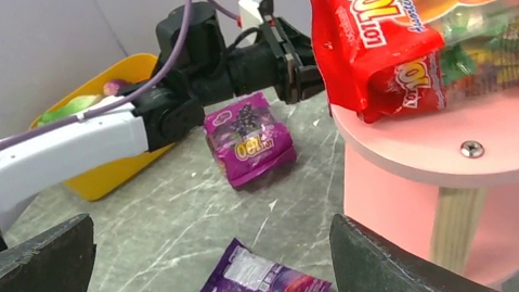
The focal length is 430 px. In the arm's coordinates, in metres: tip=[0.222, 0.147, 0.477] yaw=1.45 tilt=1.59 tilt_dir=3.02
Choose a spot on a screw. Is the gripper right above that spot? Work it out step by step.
Screw: pixel (471, 150)
Going straight down, the gripper lands: below the image
Offset right in the image: about 0.131 m
Offset up in the image: about 0.100 m
Image right, in the arm's axes = (cos(yaw), sin(yaw)) = (cos(1.45), sin(1.45)) = (0.121, 0.993)
Image up, in the arm's axes = (-sin(yaw), cos(yaw)) = (-0.993, 0.121)
Move = offset right * image right + offset up * image up = 0.131 * (0.121, 0.993) + 0.100 * (-0.993, 0.121) = (-0.083, 0.142) m
New position = tip + move = (0.222, 0.147) + (-0.083, 0.142) = (0.139, 0.289) m
Distance to move = sqrt((-0.083)^2 + 0.142^2) = 0.164 m
Lined up (within 0.02 m)? 0.164 >= 0.02, so no
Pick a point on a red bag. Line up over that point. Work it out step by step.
Red bag: pixel (452, 17)
Going straight down, the gripper lands: below the image
Offset right in the image: about 0.137 m
Offset up in the image: about 0.167 m
Image right, in the arm's axes = (cos(yaw), sin(yaw)) = (cos(1.45), sin(1.45)) = (0.121, 0.993)
Image up, in the arm's axes = (-sin(yaw), cos(yaw)) = (-0.993, 0.121)
Move = offset right * image right + offset up * image up = 0.137 * (0.121, 0.993) + 0.167 * (-0.993, 0.121) = (-0.149, 0.156) m
New position = tip + move = (0.222, 0.147) + (-0.149, 0.156) = (0.073, 0.303) m
Distance to move = sqrt((-0.149)^2 + 0.156^2) = 0.216 m
Lined up to begin with (within 0.02 m)? 0.216 >= 0.02, so no
